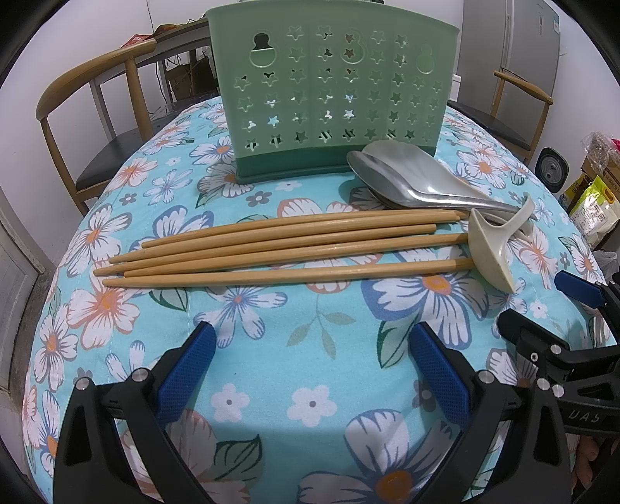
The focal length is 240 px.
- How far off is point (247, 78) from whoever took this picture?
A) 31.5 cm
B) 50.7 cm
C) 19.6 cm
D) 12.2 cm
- D) 12.2 cm
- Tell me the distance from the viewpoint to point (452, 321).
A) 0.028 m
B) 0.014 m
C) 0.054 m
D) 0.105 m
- D) 0.105 m
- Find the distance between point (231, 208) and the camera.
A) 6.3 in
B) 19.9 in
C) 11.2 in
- A) 6.3 in
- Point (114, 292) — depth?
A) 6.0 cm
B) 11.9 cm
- B) 11.9 cm
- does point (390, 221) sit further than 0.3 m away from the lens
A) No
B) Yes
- A) No
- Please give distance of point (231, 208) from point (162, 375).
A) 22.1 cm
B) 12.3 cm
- B) 12.3 cm
